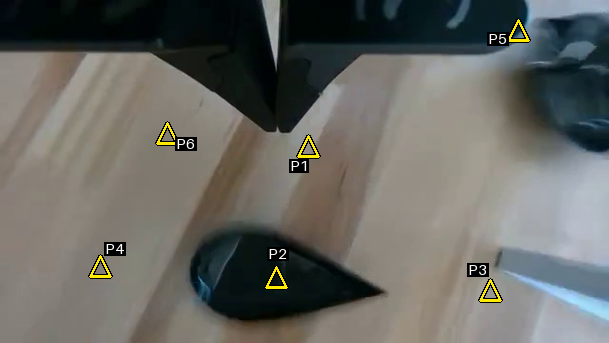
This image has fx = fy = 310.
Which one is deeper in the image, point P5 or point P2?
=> Point P2
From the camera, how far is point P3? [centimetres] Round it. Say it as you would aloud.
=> Twenty centimetres
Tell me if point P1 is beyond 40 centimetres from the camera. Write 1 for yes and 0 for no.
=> 0
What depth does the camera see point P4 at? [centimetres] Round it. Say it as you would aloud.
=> Fifteen centimetres
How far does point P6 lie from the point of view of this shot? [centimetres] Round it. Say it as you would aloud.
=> Seventeen centimetres
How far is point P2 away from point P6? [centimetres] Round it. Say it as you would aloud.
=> Ten centimetres
